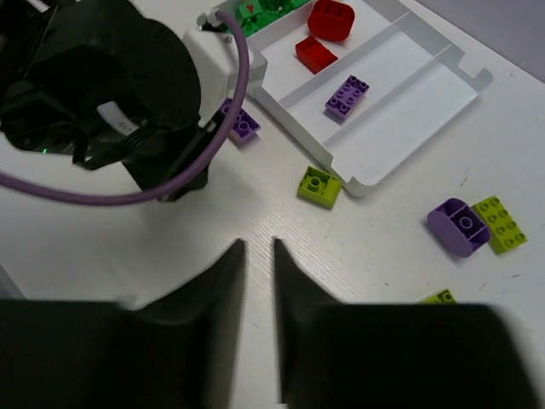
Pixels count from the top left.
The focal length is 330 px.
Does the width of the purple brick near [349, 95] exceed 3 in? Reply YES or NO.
NO
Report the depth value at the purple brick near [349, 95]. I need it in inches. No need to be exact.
17 in
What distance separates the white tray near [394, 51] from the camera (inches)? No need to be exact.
20 in
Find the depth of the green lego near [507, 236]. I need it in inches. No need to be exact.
15 in
